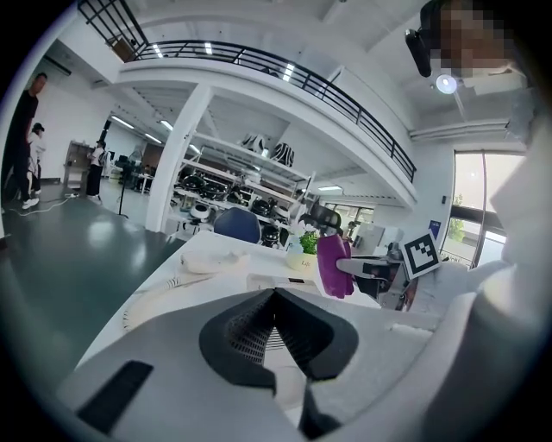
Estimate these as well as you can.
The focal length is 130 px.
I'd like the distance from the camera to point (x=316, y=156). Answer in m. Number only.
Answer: 2.923
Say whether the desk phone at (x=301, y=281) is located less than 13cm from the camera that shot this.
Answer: No.
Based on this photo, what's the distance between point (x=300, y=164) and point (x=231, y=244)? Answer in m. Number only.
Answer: 3.798
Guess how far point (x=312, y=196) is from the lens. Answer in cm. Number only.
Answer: 486.5
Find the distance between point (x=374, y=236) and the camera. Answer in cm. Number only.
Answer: 313.4
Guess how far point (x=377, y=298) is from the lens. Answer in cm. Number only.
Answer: 19.9
